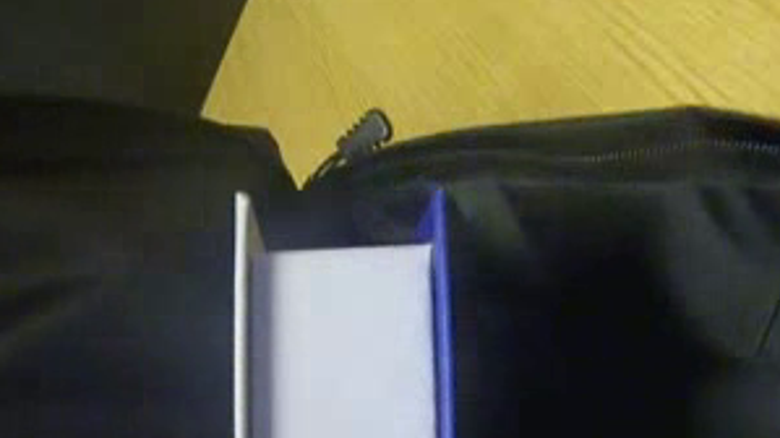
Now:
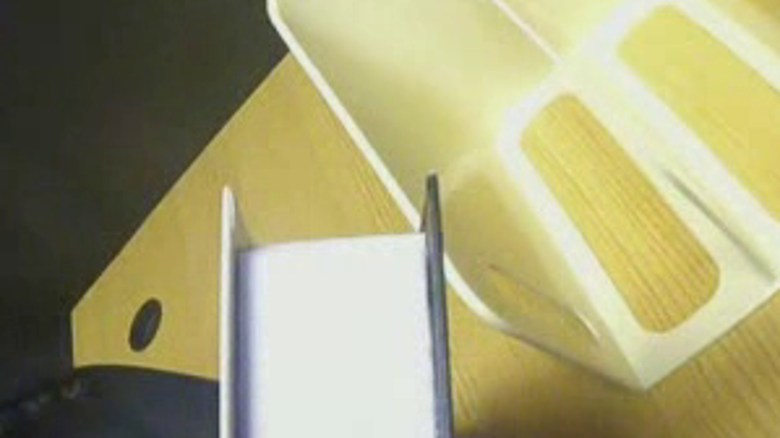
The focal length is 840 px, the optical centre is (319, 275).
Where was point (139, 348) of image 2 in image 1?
hidden
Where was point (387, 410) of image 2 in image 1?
moved
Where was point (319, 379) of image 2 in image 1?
moved
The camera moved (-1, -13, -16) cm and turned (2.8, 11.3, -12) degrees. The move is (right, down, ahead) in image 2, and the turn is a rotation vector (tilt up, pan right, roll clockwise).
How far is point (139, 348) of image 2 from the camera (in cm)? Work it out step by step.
In image 1: hidden, so can't triangulate
Depth ≈ 75.9 cm
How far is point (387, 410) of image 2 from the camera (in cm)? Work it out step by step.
In image 1: it moved, so can't triangulate
Depth ≈ 12.3 cm
